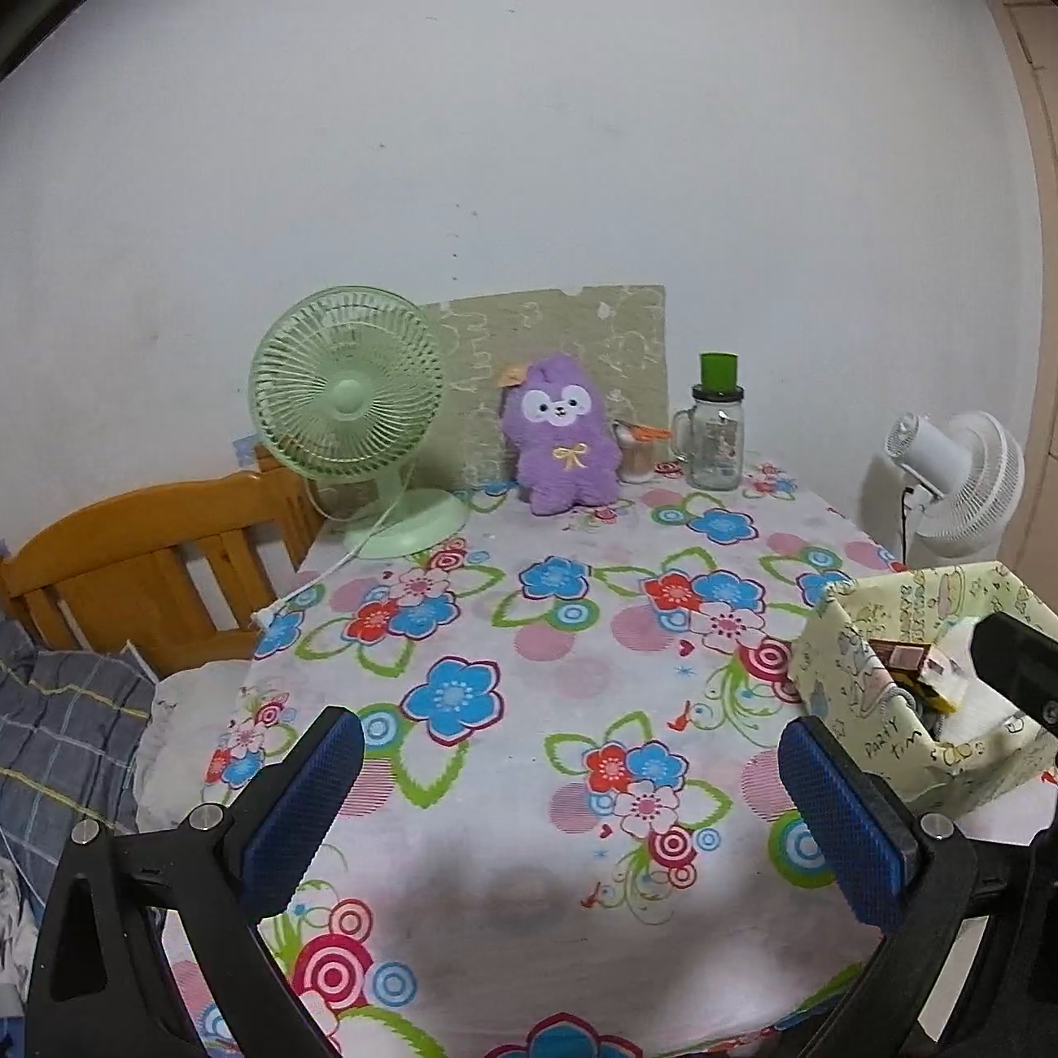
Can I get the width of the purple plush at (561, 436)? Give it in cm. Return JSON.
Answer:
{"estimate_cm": 14}
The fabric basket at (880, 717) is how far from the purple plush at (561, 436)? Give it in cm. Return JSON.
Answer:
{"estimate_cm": 51}
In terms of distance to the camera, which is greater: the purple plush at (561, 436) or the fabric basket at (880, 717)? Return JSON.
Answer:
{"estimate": "purple plush"}
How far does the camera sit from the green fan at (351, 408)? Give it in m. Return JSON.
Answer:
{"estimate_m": 0.46}
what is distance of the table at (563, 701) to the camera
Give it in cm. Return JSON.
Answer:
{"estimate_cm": 38}
